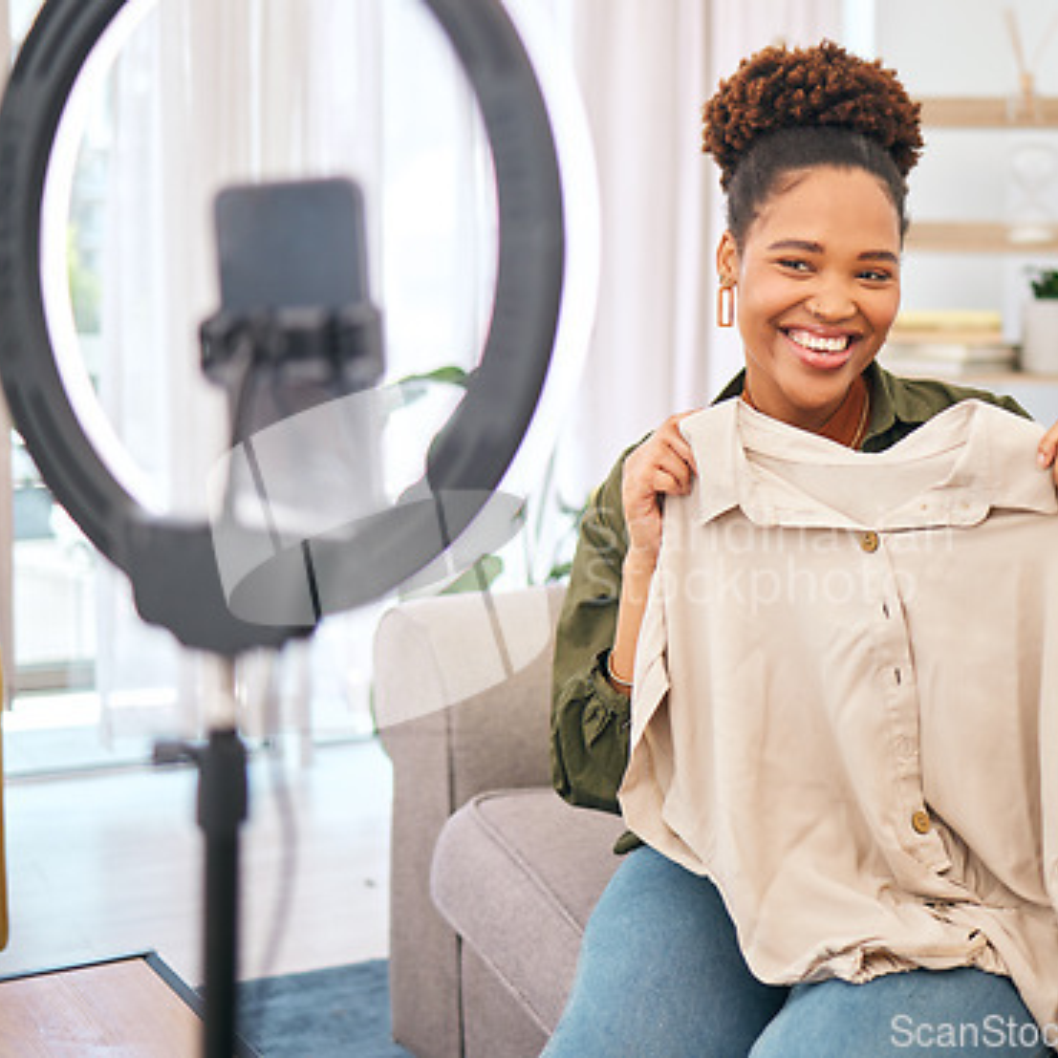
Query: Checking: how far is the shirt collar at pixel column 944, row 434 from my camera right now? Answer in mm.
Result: Roughly 2153mm
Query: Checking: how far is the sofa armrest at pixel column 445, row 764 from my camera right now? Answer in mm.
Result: Roughly 2969mm
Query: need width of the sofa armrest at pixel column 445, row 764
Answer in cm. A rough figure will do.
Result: Roughly 21cm
